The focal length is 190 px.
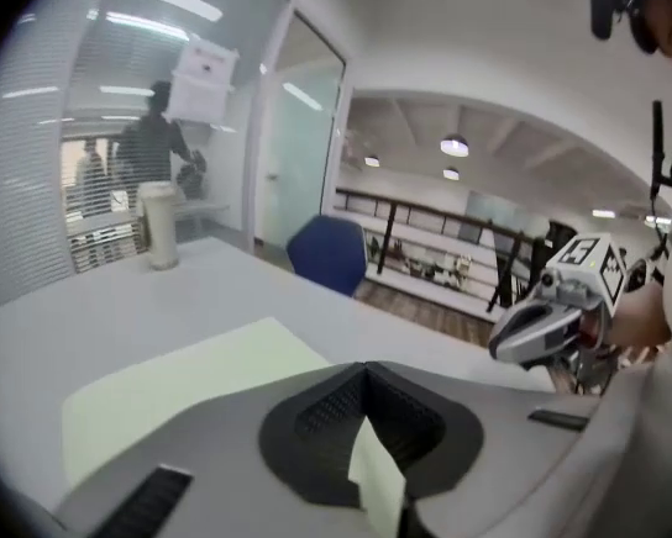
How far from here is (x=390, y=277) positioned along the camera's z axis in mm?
2250

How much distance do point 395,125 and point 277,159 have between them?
472.3 cm

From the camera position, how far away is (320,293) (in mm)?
387

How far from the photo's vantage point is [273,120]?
112.3 cm

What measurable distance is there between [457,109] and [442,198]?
2.706m

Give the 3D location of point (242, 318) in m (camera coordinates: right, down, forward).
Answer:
(-0.151, 0.080, 0.282)

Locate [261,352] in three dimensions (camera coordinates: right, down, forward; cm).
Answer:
(-7.3, 7.9, 16.5)

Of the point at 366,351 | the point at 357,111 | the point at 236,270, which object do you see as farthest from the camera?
the point at 357,111

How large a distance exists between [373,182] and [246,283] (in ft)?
21.197

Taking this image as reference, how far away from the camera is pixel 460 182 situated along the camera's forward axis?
466.6 centimetres

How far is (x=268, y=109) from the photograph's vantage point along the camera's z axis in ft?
3.408

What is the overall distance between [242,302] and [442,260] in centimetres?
237.1

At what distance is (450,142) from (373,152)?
10.877ft

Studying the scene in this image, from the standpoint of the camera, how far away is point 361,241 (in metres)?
0.876

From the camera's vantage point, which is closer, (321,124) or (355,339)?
(355,339)

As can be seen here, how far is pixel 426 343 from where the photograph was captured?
0.922 ft

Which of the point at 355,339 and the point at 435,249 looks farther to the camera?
the point at 435,249

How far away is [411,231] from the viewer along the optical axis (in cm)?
222.6

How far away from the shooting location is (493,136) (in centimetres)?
307.0

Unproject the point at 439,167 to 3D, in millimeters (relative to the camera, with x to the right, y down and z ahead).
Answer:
(3113, -3186, 4802)

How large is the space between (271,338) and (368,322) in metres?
0.188

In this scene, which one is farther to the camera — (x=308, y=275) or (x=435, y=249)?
(x=435, y=249)

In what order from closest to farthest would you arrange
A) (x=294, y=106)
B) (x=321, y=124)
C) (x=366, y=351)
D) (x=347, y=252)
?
1. (x=366, y=351)
2. (x=347, y=252)
3. (x=294, y=106)
4. (x=321, y=124)
